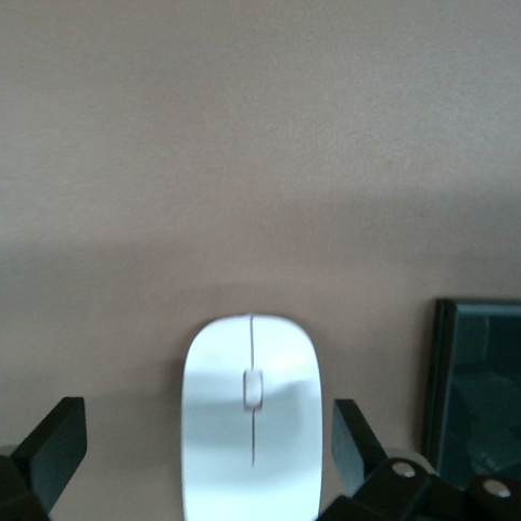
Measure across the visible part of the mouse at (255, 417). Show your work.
True span ~ 5.5 cm
Edges: (181, 417), (321, 417)
Span in the image = 321 - 181 = 140 px
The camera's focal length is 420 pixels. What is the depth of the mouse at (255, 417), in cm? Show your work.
Distance from the camera = focal length * true span / span in the image = 420 * 5.5 / 140 = 16.5 cm
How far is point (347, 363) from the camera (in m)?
0.184
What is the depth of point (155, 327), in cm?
18.0
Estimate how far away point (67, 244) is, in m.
0.175
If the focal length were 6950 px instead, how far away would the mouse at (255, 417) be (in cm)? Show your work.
Distance from the camera = focal length * true span / span in the image = 6950 * 5.5 / 140 = 273.0 cm
